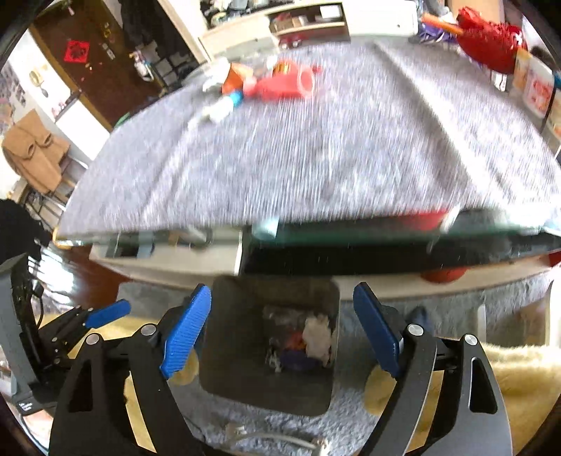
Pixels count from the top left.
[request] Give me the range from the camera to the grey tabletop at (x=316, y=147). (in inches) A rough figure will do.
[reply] 7 in
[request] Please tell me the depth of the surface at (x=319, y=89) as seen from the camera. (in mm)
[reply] 218 mm
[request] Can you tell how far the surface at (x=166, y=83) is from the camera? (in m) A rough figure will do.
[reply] 1.58 m
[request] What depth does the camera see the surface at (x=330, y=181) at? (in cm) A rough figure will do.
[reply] 15 cm
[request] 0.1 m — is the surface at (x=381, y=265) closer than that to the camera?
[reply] no
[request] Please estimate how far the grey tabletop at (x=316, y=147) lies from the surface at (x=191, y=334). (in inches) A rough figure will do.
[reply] 6 in
